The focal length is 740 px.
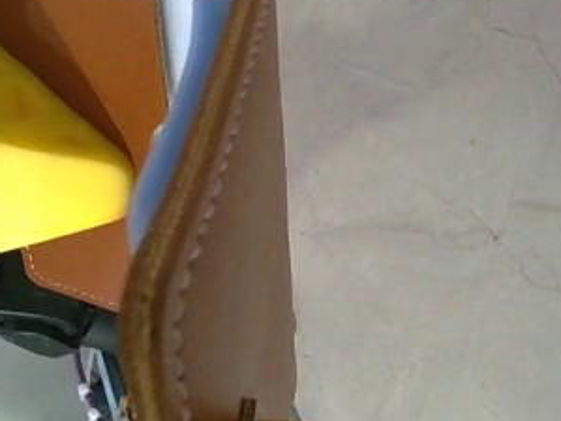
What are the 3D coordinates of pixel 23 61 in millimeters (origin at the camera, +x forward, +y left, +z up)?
(154, 56, 32)

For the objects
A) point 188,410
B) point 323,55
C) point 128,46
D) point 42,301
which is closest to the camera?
point 188,410

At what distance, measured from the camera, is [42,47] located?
149 mm

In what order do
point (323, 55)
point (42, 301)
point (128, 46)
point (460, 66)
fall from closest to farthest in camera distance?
point (128, 46)
point (460, 66)
point (42, 301)
point (323, 55)

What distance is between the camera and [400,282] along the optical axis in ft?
1.326

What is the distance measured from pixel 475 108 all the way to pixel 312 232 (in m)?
0.125

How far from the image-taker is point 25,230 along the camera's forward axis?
154mm

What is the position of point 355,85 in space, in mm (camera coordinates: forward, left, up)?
(473, -47, 79)

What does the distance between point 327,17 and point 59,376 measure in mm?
395

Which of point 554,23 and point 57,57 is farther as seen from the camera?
point 554,23

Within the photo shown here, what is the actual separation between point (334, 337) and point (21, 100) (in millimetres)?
305

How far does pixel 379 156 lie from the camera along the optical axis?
1.443 ft

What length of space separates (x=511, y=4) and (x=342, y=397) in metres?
0.228

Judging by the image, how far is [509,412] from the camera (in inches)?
13.37

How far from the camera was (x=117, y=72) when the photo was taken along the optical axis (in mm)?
141

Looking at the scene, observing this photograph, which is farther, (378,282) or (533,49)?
(378,282)

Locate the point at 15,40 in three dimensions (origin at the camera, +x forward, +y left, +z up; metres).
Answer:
(0.152, 0.057, 0.037)

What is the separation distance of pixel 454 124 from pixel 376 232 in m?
0.073

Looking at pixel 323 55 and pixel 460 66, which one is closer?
pixel 460 66

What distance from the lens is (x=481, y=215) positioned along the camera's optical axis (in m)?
0.379

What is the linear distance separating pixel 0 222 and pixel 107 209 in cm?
2.3

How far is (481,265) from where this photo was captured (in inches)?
14.61

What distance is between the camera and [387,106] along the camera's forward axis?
447 millimetres
